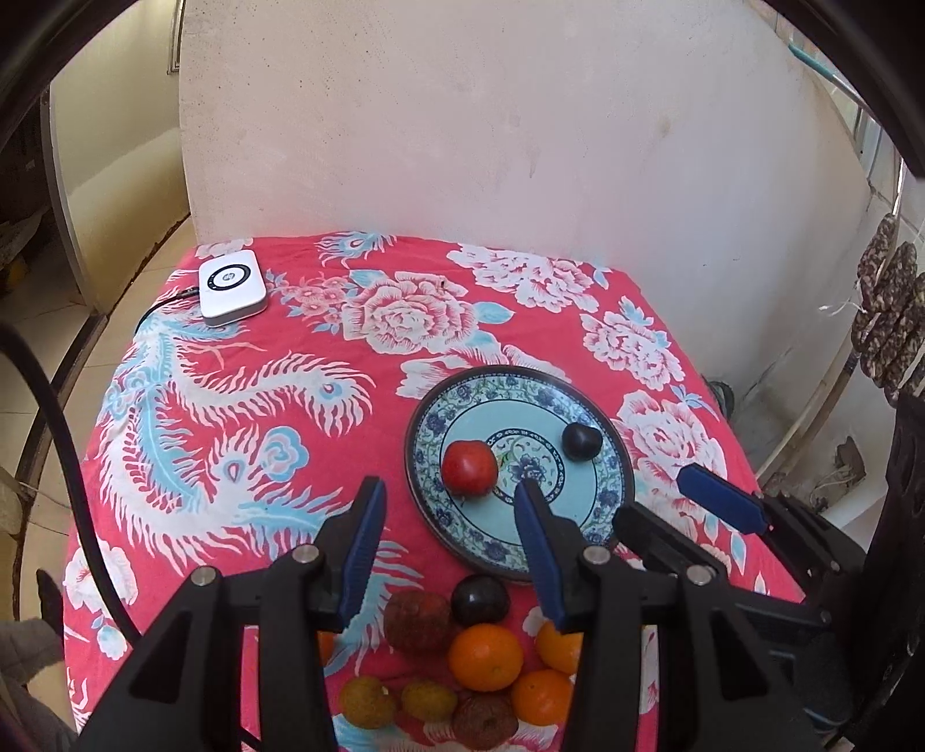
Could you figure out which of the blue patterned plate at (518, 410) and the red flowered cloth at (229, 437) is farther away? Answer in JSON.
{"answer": "blue patterned plate"}

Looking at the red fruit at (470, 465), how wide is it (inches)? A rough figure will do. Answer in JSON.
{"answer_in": 1}

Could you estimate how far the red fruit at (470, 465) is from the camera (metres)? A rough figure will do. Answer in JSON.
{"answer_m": 0.18}

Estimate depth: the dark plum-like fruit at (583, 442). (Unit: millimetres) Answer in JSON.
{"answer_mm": 210}

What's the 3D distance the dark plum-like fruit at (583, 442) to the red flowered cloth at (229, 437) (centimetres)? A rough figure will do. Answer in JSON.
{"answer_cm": 22}

